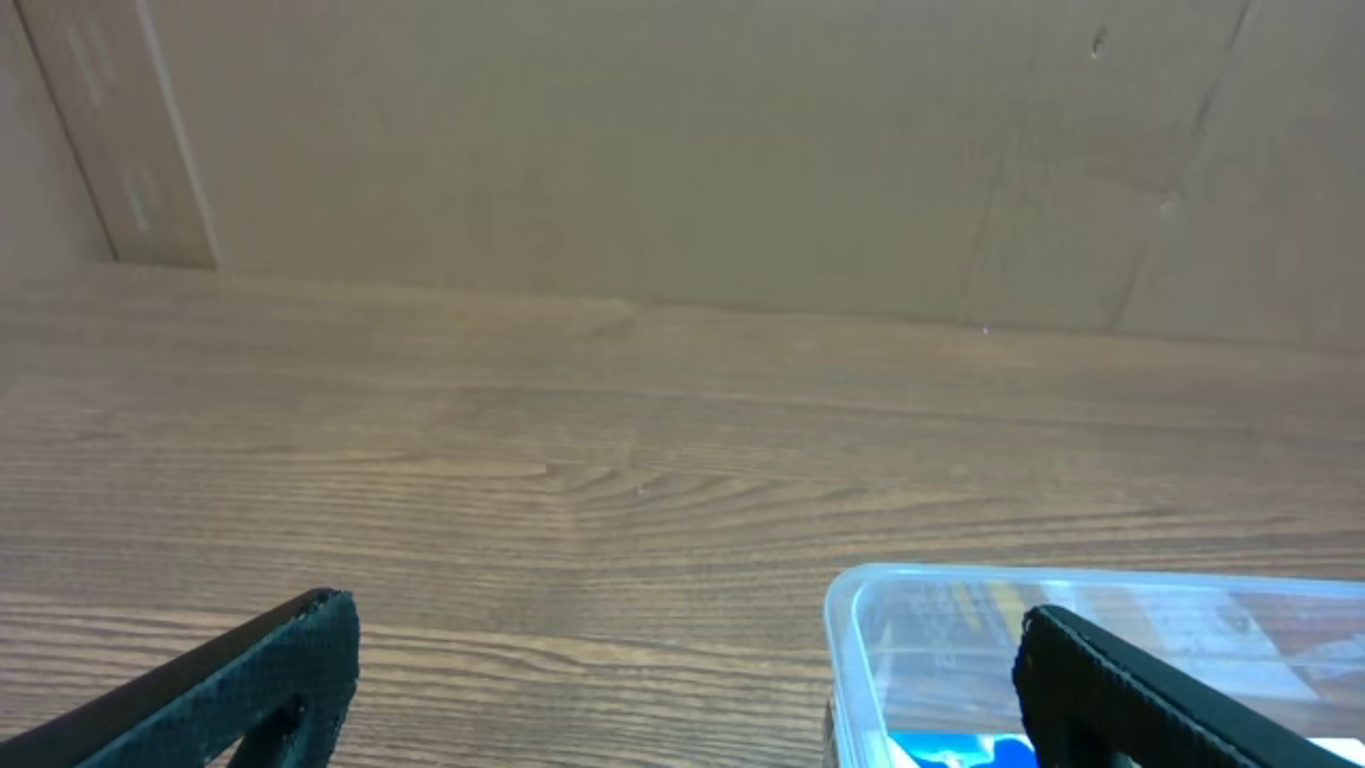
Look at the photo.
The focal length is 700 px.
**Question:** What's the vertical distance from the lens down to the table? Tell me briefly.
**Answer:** It's 246 mm up.

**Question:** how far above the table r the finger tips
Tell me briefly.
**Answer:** I'd estimate 169 mm.

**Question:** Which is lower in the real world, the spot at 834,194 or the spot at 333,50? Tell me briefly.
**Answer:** The spot at 834,194 is lower.

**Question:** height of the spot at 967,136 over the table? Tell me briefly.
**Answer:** It's 160 mm up.

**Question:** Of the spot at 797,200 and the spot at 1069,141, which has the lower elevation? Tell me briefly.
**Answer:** The spot at 797,200 is lower.

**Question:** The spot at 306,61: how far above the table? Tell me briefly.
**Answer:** It's 179 mm up.

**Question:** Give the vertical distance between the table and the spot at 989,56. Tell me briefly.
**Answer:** Its height is 218 mm.

